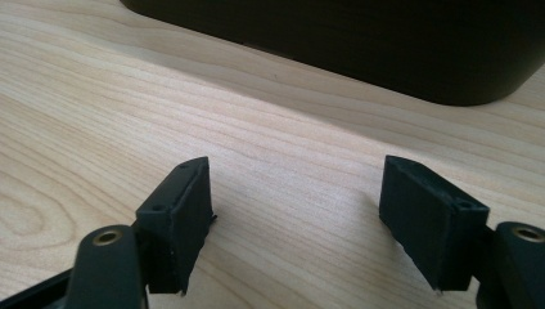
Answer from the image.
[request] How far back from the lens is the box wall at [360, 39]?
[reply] That's 4.8in.
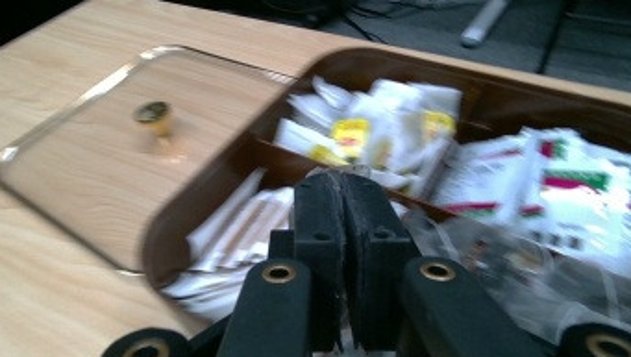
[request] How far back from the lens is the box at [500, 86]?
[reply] That's 11.8in.
